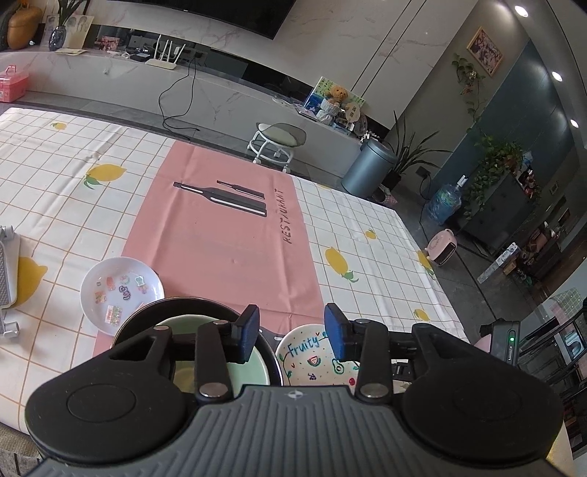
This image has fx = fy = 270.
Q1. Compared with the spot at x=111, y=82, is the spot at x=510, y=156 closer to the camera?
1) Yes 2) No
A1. 2

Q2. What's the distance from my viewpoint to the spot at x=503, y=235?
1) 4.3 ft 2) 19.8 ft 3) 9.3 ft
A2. 3

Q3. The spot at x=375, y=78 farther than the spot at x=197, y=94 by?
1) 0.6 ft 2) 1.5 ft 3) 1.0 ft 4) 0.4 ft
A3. 3

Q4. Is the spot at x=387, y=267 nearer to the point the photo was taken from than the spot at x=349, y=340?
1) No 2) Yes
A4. 1

